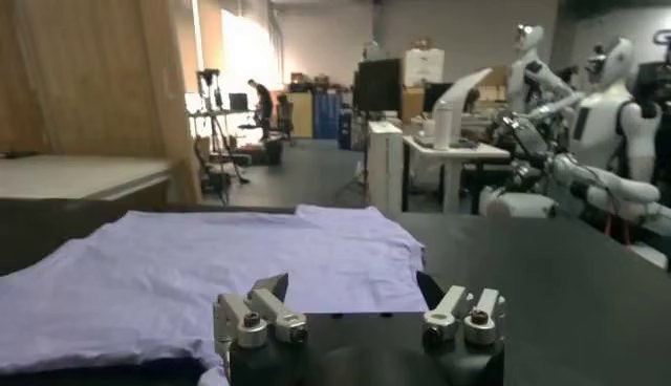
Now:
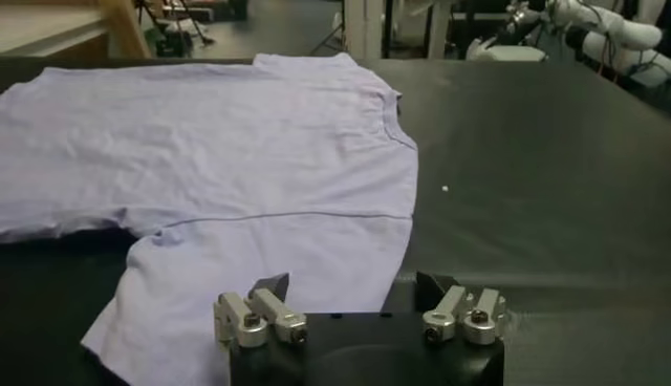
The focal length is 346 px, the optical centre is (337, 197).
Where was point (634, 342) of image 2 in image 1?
out of view
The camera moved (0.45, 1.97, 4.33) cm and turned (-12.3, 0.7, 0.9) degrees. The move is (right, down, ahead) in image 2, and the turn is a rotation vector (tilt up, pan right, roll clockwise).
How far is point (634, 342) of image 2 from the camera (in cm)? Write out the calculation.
Match in image 1: out of view, so can't triangulate
Estimated depth ≈ 19.7 cm
